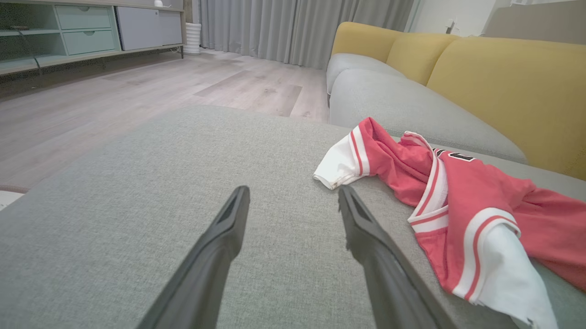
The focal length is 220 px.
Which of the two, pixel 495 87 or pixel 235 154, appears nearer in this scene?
pixel 235 154

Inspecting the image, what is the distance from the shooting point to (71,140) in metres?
0.93

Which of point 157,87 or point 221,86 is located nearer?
point 157,87

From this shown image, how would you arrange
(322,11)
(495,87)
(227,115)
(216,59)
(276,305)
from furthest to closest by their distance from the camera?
(322,11) > (216,59) > (495,87) > (227,115) > (276,305)

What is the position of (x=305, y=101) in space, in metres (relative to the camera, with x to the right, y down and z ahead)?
(0.099, -0.630, 1.906)

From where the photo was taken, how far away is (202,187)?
0.25 meters

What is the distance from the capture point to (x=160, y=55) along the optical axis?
102.17 inches

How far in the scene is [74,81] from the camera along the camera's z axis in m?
1.50

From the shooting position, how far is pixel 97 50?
61.62 inches

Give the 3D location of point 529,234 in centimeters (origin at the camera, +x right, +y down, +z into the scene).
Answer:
(24.9, 6.3, 22.3)

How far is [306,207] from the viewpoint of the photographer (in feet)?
0.80

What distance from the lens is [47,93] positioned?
50.44 inches

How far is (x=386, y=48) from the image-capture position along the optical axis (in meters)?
2.46

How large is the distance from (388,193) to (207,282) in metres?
0.26

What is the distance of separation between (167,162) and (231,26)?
3879 millimetres

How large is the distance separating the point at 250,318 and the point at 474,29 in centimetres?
230.5

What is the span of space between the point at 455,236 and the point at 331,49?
3745 mm

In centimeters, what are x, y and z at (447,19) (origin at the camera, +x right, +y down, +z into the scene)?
(143.6, -146.0, 200.9)

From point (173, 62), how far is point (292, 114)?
1.67 m

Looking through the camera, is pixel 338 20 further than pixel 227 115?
Yes

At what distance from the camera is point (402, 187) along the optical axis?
0.880 feet

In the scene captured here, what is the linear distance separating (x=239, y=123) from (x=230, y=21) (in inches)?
148.10

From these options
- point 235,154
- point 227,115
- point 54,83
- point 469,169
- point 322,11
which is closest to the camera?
point 469,169
